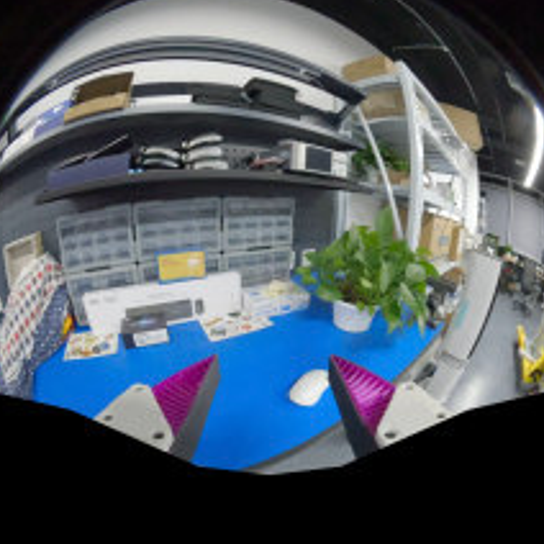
> Along the viewing direction, how far away is the blue mat near x=239, y=365?
a: 28.0 inches b: 14.3 inches c: 20.0 inches
c
> Estimate the distance that separates the leafy plant near x=373, y=263 and the blue mat near x=239, y=365.
a: 16.6 inches b: 5.5 inches c: 9.6 inches d: 28.9 inches
a
> I want to know how far the white box near x=157, y=314 is from pixel x=142, y=329.
a: 6.6 inches b: 3.3 inches c: 1.7 inches
b
> Range to pixel x=137, y=227?
a: 14.9 inches b: 9.8 inches c: 6.5 inches d: 22.6 inches
d
> Compute the depth of the leafy plant near x=373, y=263 in camera coordinates.
a: 21.3 inches b: 10.4 inches c: 5.1 inches
a
> Looking at this photo, what's the depth of the white box near x=157, y=314?
a: 23.8 inches b: 46.2 inches
a
